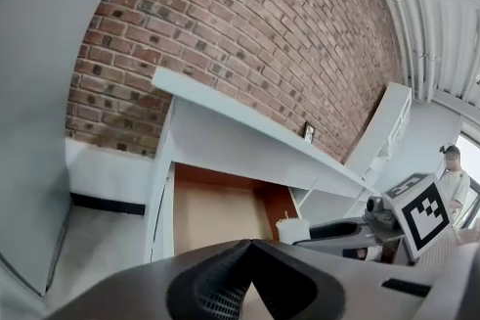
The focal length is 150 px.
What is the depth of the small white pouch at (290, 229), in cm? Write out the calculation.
True size ≈ 4.1 cm
Endpoints: (278, 232), (309, 226)
Apparent size = √((309 - 278)² + (232 - 226)²) = 32 px
Distance from the camera = focal length · true size / apparent size = 150 · 4.1 / 32 = 19.2 cm
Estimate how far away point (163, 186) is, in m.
0.178
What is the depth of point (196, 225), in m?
0.277
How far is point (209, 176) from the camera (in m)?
0.329
